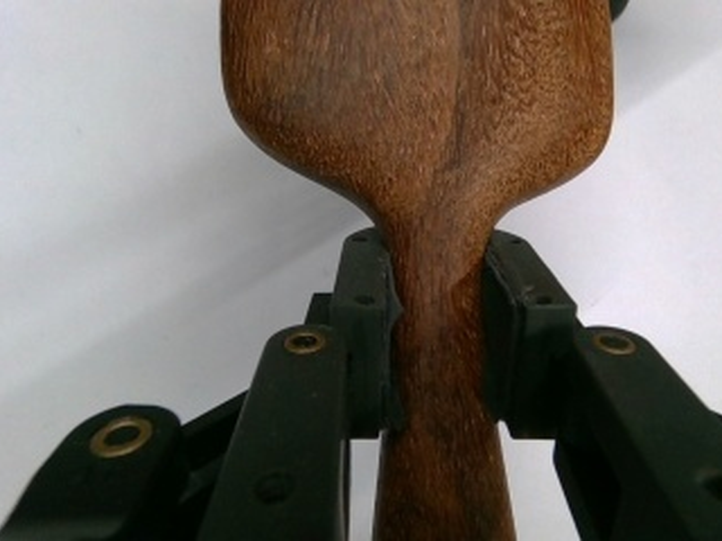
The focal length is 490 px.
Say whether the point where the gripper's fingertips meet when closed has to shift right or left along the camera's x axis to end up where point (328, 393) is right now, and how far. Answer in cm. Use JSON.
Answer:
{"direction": "left", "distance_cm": 2.3}

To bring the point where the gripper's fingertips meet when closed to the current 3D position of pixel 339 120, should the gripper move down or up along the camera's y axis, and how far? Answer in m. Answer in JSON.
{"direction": "up", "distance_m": 0.029}

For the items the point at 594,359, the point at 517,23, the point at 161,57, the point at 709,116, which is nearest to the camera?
the point at 594,359

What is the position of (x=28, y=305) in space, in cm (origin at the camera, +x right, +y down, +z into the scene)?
(-10.9, 1.2, 17.1)

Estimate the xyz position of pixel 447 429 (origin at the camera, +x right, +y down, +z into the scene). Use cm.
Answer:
(1.5, 2.7, 8.2)

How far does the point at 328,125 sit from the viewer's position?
88mm

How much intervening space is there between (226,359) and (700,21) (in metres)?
0.296

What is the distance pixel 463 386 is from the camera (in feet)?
0.277

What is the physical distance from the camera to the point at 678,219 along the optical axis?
0.213 metres

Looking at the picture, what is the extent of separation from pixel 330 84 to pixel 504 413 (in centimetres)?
6.3

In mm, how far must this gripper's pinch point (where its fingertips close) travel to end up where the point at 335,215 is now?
91

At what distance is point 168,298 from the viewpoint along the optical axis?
6.96 inches

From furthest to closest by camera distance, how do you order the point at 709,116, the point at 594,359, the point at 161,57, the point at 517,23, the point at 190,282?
the point at 709,116, the point at 161,57, the point at 190,282, the point at 517,23, the point at 594,359

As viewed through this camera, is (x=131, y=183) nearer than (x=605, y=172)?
Yes

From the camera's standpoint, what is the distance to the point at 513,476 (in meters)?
0.173

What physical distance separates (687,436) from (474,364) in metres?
0.038

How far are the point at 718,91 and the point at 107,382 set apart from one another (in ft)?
1.009

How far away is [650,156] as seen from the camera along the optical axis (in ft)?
0.726

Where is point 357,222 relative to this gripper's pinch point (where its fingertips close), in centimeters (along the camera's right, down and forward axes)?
(-2.0, -2.1, 8.3)

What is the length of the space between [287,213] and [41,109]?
0.321 ft

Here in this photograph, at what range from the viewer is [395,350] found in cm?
8.8

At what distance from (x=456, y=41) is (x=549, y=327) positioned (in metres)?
0.052

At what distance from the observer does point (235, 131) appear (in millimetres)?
198

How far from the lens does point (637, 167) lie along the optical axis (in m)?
0.218

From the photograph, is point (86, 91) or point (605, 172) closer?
point (86, 91)

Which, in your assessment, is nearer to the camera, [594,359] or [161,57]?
[594,359]

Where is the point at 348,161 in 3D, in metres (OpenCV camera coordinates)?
(-0.002, -0.020, 0.090)
